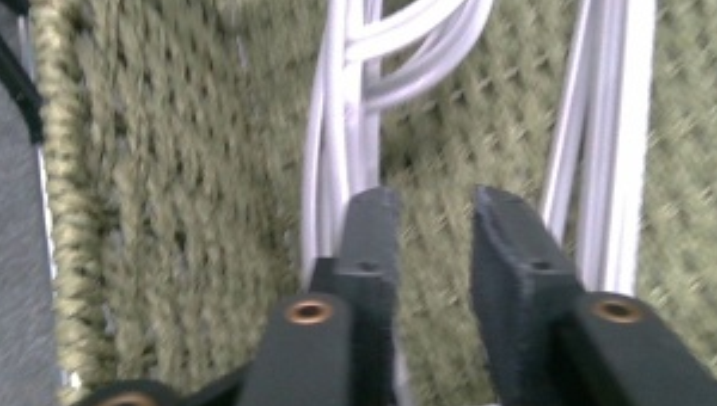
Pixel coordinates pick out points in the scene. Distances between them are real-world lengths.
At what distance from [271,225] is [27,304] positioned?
3.068 ft

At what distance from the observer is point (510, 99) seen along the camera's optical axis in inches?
8.17

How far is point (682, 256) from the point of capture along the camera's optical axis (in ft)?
0.577

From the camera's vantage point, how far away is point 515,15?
0.217m

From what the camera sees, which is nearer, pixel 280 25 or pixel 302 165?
pixel 302 165

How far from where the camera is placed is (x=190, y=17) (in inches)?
8.11

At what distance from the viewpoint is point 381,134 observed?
218 millimetres

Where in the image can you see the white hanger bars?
(352,94)

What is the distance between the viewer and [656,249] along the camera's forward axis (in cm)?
17.8

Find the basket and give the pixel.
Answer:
[170, 154]

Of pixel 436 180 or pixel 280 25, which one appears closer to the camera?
pixel 436 180

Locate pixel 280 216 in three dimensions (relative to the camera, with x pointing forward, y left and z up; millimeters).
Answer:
(218, 32, -5)

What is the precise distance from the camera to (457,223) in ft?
0.655

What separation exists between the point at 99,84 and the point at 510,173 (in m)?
0.143

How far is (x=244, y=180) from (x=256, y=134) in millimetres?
35

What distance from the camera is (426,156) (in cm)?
21.0

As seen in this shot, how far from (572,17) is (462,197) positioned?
8.8 cm

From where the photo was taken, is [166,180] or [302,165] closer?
[166,180]

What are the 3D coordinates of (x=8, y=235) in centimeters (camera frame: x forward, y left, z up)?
(99.6, 65.6, -6.0)
